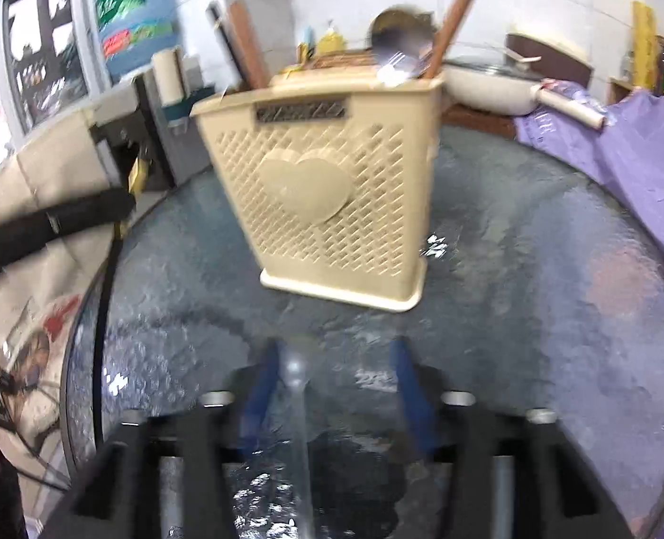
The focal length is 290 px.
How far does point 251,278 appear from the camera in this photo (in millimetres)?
263

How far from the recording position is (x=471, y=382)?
16.5cm

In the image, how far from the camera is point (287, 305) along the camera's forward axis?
0.765 feet

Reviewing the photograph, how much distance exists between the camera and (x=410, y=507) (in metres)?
0.116

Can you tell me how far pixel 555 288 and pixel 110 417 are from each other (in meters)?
0.396

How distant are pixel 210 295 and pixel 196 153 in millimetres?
840

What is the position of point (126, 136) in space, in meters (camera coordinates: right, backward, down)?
(-0.676, -0.711, -0.435)

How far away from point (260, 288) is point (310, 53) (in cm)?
110.7

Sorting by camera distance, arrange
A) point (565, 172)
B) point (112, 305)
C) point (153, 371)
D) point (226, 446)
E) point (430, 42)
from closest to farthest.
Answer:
point (226, 446), point (430, 42), point (153, 371), point (112, 305), point (565, 172)

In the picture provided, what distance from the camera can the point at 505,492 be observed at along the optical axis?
0.351ft

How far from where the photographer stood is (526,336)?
179 millimetres

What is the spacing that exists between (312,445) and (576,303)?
0.787ft

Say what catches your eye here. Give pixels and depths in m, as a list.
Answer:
- holder (325,189): 0.160 m
- metal utensil handle (300,435): 0.157 m

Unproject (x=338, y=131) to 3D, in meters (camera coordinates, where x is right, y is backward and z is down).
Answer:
(0.003, -0.132, -0.068)

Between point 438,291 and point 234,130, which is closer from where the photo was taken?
point 234,130

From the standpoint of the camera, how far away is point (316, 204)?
0.171 meters

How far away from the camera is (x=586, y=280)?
0.201 meters

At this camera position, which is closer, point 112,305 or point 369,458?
point 369,458
